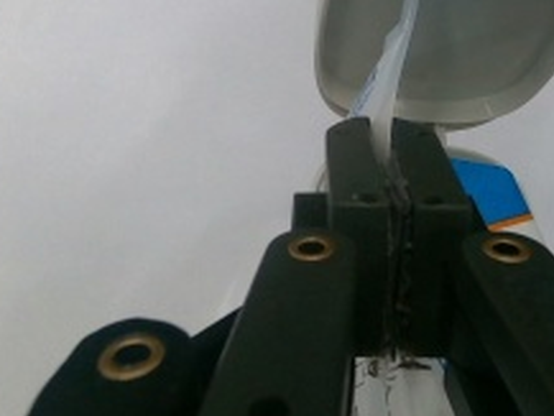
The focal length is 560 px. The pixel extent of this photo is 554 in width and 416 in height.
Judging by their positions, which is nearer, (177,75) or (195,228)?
(195,228)

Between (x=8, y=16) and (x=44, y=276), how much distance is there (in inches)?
6.65

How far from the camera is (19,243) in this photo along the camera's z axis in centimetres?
27.3

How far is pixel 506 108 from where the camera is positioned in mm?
175

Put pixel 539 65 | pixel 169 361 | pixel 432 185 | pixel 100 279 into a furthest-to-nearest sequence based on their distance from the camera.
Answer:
pixel 100 279
pixel 539 65
pixel 432 185
pixel 169 361

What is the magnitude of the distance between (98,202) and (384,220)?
0.734ft

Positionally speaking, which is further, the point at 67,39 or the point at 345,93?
the point at 67,39

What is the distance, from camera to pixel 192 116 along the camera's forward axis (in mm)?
310

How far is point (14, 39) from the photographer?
1.082ft

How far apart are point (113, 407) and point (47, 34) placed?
32.1cm

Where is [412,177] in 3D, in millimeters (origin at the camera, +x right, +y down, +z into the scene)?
(24, -5, 94)

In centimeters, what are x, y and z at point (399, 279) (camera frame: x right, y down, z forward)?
(2.0, 1.2, 9.0)

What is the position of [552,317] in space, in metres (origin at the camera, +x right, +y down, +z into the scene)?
(0.032, 0.013, 0.062)

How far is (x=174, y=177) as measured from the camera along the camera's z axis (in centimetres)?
29.2

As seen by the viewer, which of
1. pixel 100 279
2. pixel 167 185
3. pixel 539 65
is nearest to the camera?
pixel 539 65

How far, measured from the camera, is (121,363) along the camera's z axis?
6.5cm

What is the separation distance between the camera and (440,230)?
8.5 cm

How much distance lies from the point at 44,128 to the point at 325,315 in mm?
273

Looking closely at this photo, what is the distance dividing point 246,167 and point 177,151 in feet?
0.122

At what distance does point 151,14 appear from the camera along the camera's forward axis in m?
0.344

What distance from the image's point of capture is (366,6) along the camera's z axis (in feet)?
0.484

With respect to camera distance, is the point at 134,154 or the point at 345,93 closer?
the point at 345,93

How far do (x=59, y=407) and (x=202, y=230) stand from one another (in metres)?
0.221
